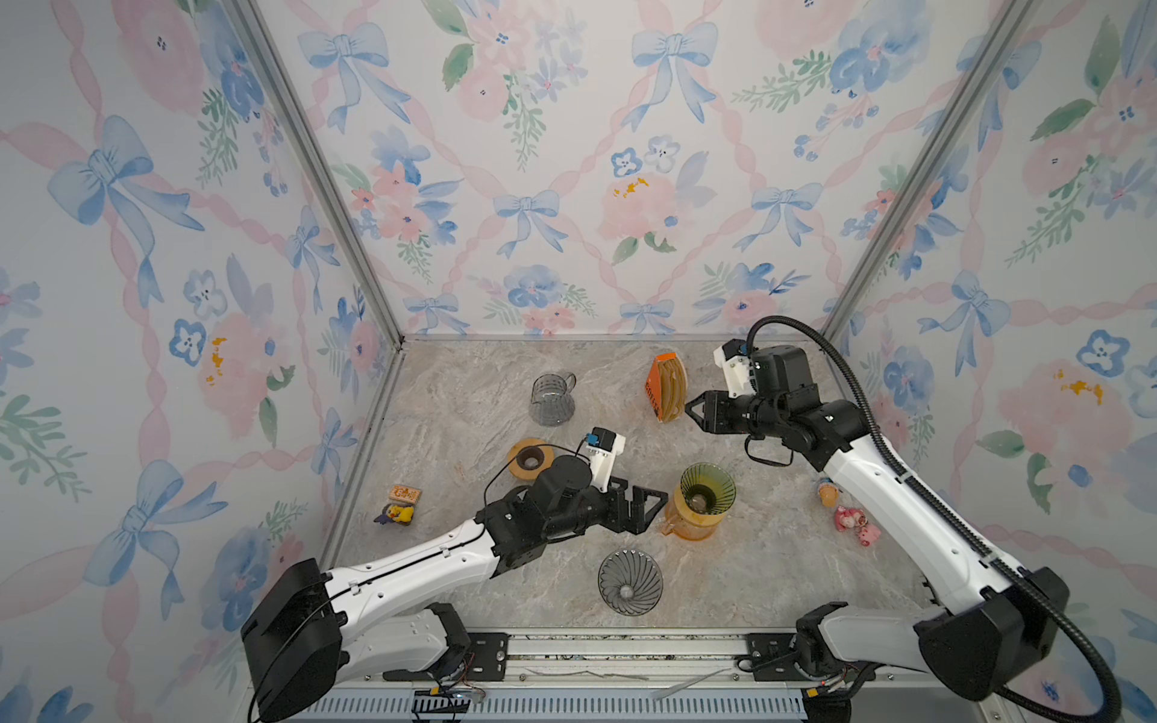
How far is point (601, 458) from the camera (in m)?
0.684
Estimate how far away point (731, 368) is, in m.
0.711
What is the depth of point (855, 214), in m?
1.015
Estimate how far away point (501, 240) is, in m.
1.057
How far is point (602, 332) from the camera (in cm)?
128.0
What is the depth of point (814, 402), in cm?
59.1
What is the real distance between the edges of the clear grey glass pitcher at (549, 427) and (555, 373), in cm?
12.6
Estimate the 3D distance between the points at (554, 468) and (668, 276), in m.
0.730
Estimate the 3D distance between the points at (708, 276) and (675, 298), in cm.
10.1
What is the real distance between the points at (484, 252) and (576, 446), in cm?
51.6
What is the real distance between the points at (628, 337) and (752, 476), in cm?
51.7
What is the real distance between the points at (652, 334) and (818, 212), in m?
0.496
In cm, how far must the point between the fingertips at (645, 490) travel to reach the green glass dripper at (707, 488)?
17.0
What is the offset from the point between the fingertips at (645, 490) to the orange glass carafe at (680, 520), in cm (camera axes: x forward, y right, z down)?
9.8, 7.8, 7.9
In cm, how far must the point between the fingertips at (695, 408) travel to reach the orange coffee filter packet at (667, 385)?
26.4
